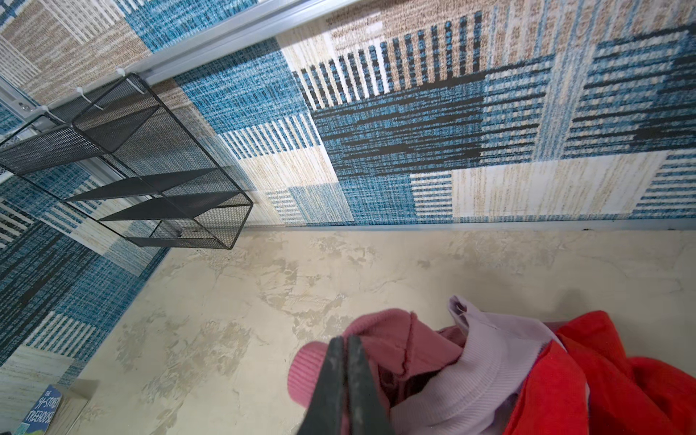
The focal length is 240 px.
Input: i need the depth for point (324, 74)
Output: 35.2 cm or so.
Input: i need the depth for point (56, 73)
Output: 45.4 cm or so.
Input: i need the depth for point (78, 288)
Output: 61.4 cm or so.
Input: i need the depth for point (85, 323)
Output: 62.3 cm or so.
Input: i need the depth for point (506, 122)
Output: 33.8 cm or so.
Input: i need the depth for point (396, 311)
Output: 11.7 cm or so.
